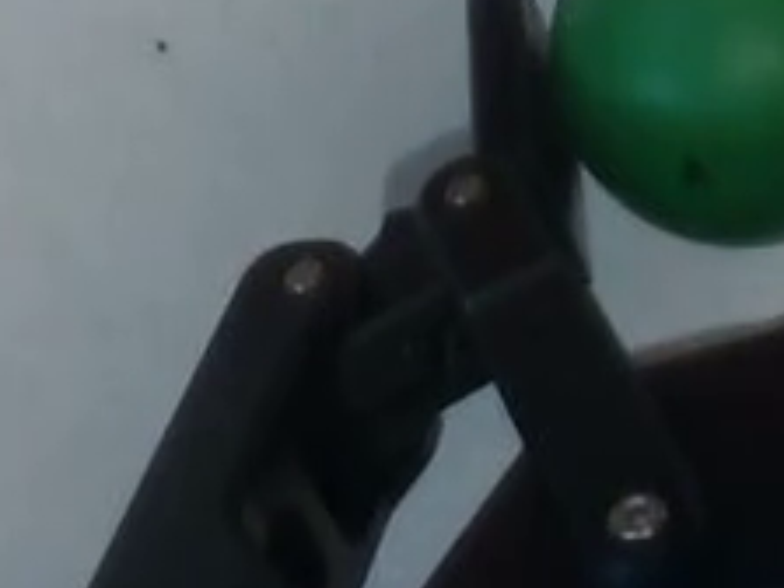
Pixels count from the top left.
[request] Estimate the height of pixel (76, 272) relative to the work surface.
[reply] ~0.0 centimetres
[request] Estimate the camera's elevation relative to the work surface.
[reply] ~34.2 centimetres
